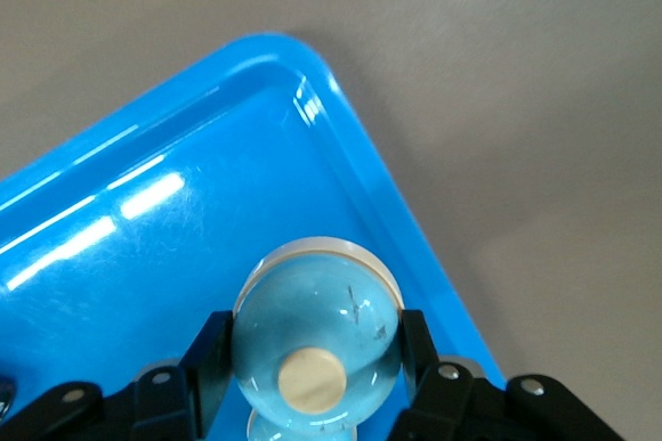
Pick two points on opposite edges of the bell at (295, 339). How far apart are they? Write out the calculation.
Actual size ≈ 5.3 cm
Opposite edges: (231, 339), (398, 339)
Size in the image = 398 - 231 = 167 px
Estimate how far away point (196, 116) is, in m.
0.24
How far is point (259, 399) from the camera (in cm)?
13.3
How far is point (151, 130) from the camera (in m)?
0.22
